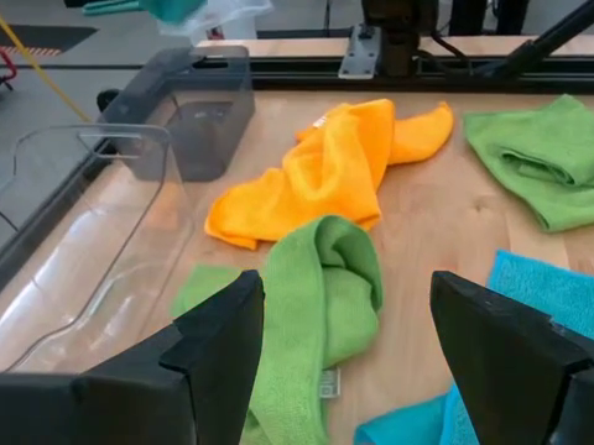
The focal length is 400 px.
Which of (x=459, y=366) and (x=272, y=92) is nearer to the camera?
(x=459, y=366)

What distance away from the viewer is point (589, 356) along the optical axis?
0.195 feet

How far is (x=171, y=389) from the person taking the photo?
0.178ft

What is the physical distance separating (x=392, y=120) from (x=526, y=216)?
0.164 m

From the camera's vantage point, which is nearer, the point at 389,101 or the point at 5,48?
the point at 389,101

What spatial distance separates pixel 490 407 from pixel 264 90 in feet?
1.976

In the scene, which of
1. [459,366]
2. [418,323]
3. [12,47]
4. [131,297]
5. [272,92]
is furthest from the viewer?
[12,47]

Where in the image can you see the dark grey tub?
(198, 110)

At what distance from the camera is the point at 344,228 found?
0.306 metres

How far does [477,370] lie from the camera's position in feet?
0.265

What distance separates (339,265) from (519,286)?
0.500ft

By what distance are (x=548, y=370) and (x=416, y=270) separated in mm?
310

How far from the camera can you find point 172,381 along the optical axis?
5.6cm

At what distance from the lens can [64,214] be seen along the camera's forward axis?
18.99 inches

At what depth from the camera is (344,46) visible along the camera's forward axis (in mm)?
671

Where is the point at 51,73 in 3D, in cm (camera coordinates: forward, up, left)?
(298.1, 109.2, 179.7)

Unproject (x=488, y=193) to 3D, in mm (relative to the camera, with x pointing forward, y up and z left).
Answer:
(413, 31, -201)

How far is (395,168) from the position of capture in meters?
0.459
